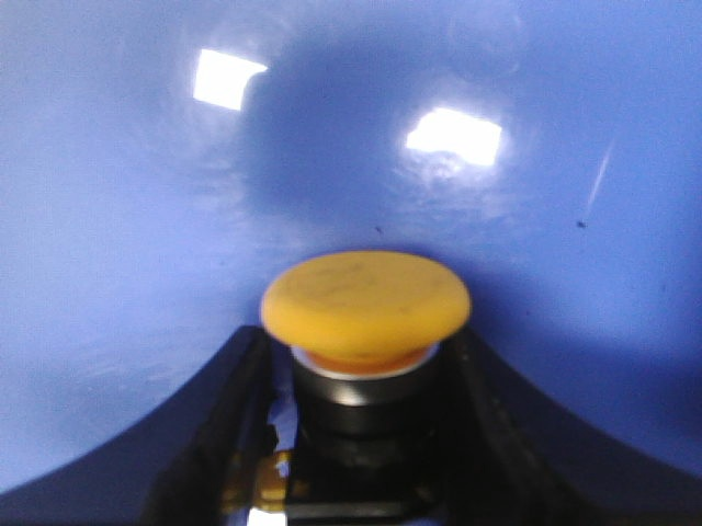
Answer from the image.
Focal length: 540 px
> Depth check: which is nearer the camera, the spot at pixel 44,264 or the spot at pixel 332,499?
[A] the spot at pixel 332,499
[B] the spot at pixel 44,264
[A] the spot at pixel 332,499
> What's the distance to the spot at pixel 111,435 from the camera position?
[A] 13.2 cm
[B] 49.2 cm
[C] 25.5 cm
[A] 13.2 cm
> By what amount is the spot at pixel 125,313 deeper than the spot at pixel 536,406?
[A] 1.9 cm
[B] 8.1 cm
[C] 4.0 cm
[C] 4.0 cm
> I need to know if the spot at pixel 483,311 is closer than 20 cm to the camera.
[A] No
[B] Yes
[B] Yes
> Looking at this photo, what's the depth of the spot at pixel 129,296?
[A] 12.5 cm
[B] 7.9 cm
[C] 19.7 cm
[A] 12.5 cm
